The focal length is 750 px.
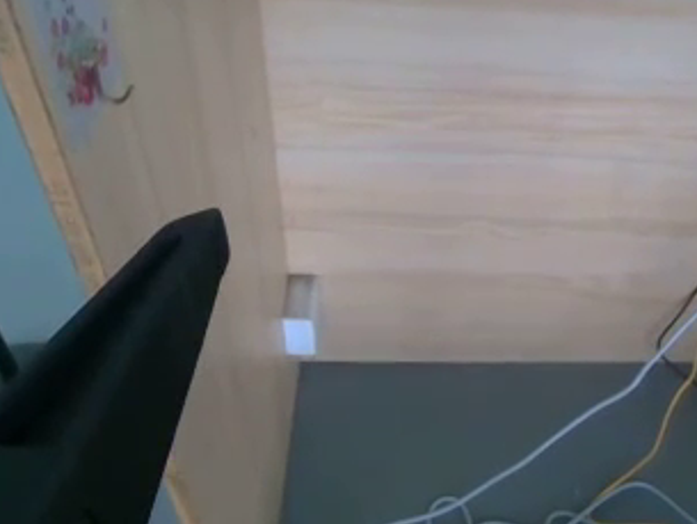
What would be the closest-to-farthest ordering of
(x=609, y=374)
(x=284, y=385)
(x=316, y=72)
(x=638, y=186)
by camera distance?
(x=316, y=72) < (x=638, y=186) < (x=284, y=385) < (x=609, y=374)

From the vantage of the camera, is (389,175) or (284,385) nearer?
(389,175)

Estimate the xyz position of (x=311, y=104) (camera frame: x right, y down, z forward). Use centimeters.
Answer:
(-3.7, -17.8, 90.0)

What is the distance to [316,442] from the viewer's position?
3.772ft

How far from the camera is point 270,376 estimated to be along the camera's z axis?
0.962 metres

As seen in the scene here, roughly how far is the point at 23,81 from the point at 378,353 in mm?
954

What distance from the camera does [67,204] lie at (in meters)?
0.362

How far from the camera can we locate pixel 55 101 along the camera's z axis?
1.092ft

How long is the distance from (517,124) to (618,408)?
521mm

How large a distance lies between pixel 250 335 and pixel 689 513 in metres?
0.707

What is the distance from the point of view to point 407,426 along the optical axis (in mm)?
1162

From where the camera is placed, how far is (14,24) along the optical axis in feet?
0.983

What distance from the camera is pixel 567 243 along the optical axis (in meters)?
1.049

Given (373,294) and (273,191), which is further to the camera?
(373,294)

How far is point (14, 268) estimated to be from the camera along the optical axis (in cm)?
151.9

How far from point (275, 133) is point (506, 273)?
388 mm

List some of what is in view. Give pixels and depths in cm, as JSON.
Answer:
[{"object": "small flower sticker", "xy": [81, 33], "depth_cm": 35.3}]

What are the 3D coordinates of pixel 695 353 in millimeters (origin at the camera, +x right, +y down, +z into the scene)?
(572, 153, 1206)
